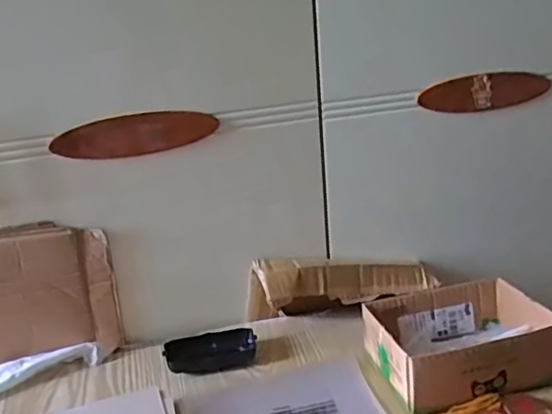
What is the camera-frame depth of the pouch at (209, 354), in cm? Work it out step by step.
Edge pixels: (162, 354), (256, 340)
Actual span parallel to the image plane: about 11.6 cm
Apparent span = sqrt((256 - 162)^2 + (354 - 340)^2) = 95 px
Focal length: about 580 px
Depth = focal length * actual span / apparent span = 580 * 11.6 / 95 = 70.8 cm
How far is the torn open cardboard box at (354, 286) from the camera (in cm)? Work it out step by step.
Edge pixels: (246, 304), (437, 279)
Actual span parallel to the image plane: about 25.7 cm
Apparent span = sqrt((437 - 246)^2 + (304 - 279)^2) = 193 px
Depth = focal length * actual span / apparent span = 580 * 25.7 / 193 = 77.2 cm
